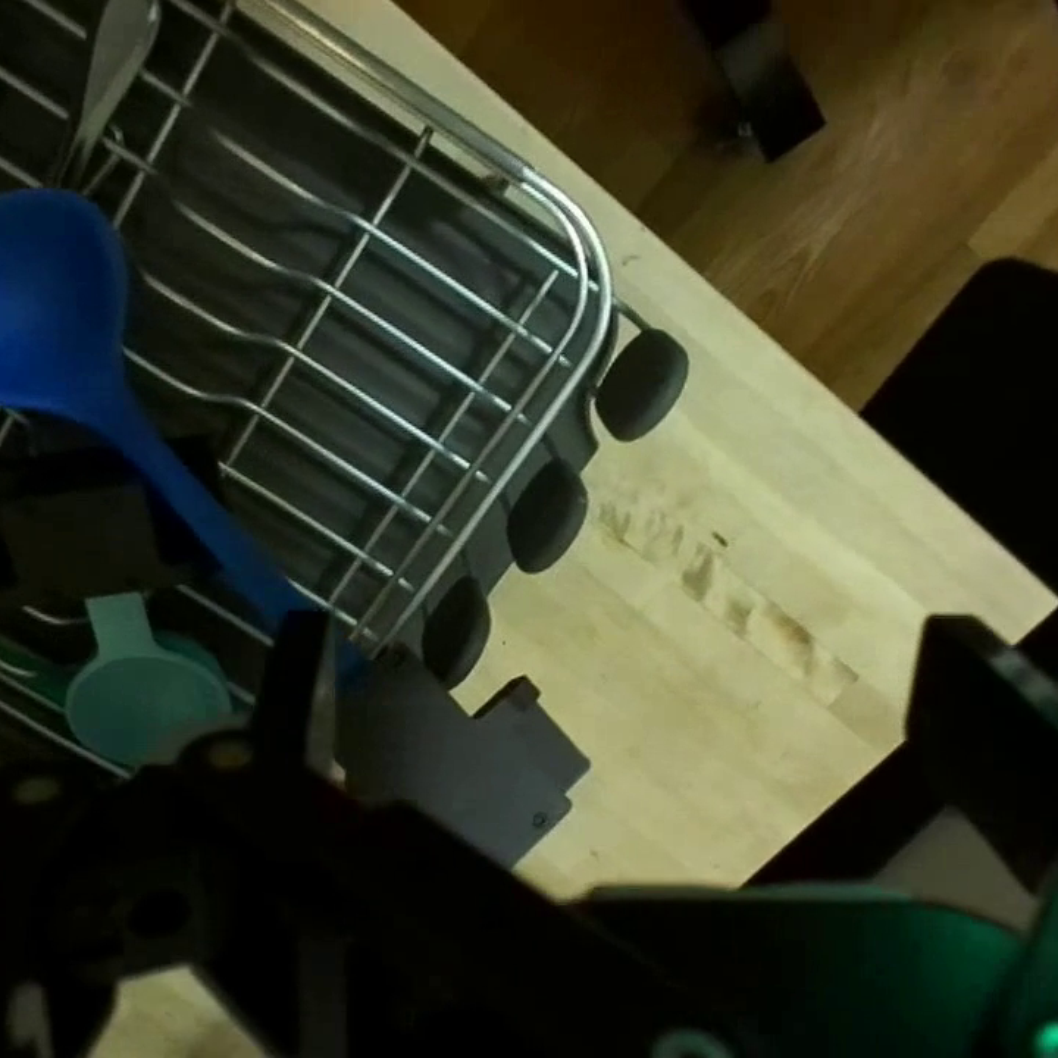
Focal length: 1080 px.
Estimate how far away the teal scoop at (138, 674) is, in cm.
47.1
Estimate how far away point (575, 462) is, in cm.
47.9
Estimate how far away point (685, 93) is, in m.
1.274
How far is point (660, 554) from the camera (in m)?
0.533
